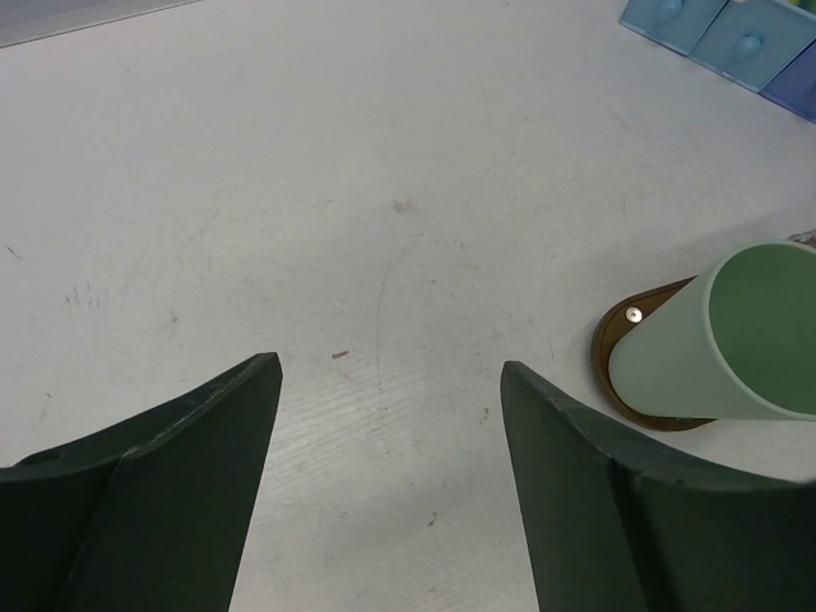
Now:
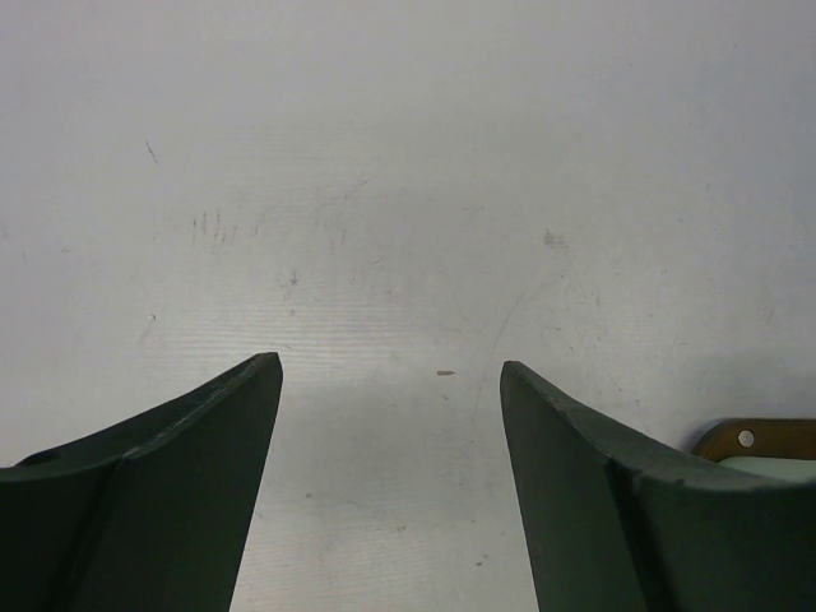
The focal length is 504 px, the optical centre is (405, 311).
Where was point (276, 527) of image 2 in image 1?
hidden
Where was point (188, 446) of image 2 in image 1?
on the gripper
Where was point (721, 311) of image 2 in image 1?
[578, 217]
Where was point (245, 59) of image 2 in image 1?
[79, 147]
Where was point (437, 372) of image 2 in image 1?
[332, 356]
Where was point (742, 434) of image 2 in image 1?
[629, 311]
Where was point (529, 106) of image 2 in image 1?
[345, 105]
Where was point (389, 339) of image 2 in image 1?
[278, 342]
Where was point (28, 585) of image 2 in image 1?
on the gripper
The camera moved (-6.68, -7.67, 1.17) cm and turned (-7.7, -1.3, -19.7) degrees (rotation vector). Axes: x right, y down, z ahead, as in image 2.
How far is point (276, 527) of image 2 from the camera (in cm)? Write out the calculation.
Same point in image 1: hidden, so can't triangulate
Estimated depth: about 32.8 cm
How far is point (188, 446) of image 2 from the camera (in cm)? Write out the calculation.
Same point in image 1: it moves with the camera, so can't triangulate
Estimated depth: about 8.9 cm
